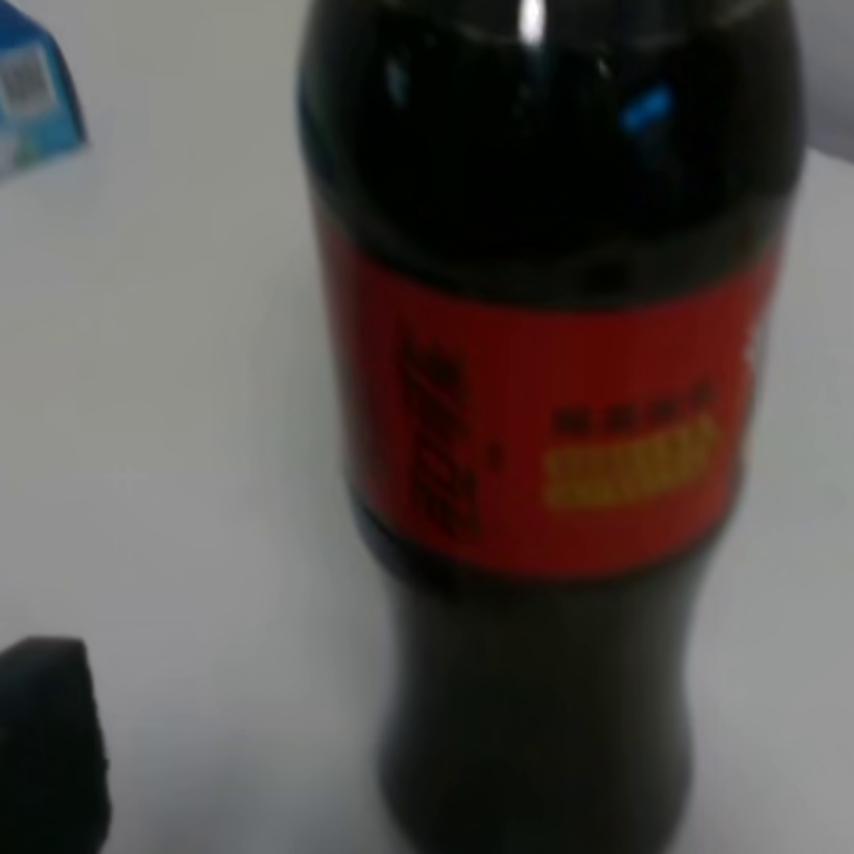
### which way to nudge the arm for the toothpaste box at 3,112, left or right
Left

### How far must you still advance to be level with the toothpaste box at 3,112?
Approx. 12.9 in

